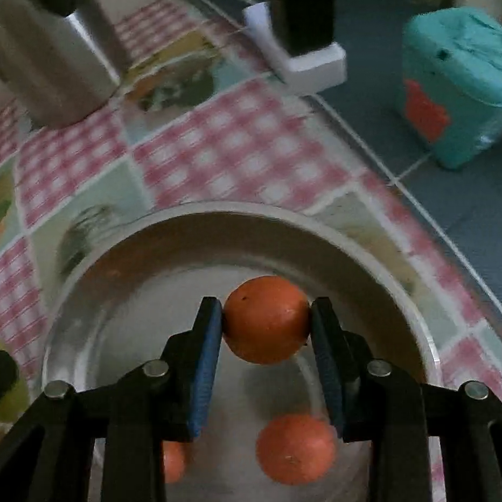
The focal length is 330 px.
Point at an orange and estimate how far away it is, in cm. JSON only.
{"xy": [265, 324], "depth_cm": 11.7}
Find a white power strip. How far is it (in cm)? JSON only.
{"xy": [313, 71], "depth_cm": 23.1}
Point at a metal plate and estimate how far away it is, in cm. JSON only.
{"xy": [139, 288], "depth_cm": 19.9}
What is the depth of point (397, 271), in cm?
18.6
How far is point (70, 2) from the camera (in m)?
0.167
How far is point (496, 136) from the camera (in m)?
0.182
